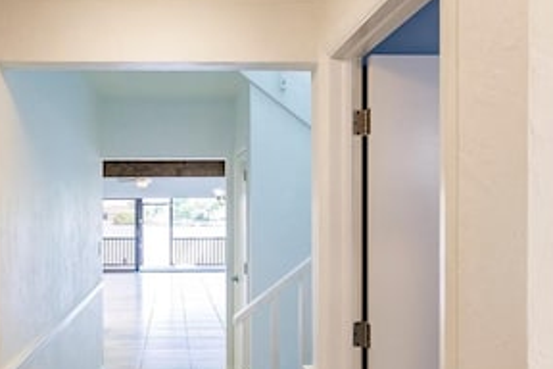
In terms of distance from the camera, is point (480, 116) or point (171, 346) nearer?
point (480, 116)

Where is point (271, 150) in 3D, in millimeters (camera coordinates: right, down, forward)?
(-56, -229, 4259)

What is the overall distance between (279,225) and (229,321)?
1.73m

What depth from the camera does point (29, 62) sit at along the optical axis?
6.74ft

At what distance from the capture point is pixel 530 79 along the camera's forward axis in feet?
3.13

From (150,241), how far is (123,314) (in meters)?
7.22

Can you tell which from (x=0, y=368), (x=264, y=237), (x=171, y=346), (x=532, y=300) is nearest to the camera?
(x=532, y=300)

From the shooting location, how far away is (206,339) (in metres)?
7.03

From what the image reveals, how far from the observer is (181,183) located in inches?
508

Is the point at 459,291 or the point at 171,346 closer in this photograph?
the point at 459,291

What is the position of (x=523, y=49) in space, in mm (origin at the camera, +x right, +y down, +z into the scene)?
(360, -199, 971)

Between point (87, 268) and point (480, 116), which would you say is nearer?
point (480, 116)

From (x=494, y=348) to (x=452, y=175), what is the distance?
330mm

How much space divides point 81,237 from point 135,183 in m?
8.66

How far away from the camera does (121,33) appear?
83.0 inches

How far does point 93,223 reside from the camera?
4.59m

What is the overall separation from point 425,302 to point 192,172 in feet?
19.8

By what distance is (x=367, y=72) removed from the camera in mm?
2086

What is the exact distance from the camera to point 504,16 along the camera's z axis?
1026 mm

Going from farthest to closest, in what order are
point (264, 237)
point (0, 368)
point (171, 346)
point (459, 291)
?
point (171, 346)
point (264, 237)
point (0, 368)
point (459, 291)

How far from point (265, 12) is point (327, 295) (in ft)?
3.39

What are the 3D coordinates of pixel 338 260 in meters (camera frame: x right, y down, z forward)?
(0.20, 0.26, 2.03)

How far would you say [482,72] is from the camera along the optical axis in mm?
1088
